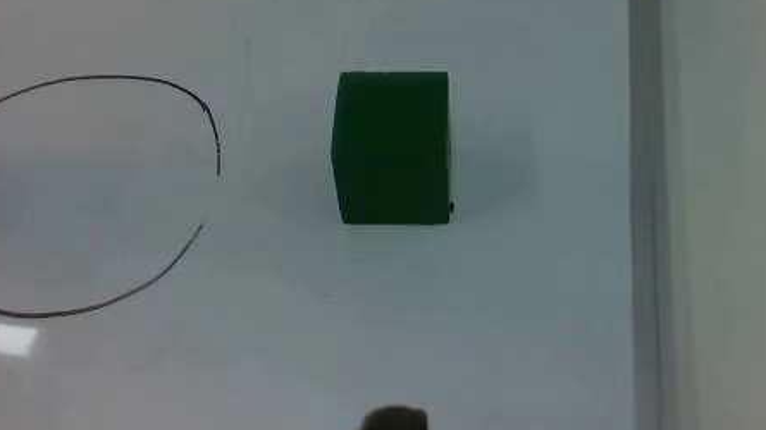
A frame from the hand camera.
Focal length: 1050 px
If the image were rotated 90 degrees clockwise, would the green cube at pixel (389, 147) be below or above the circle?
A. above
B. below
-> B
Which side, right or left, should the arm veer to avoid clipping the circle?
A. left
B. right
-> B
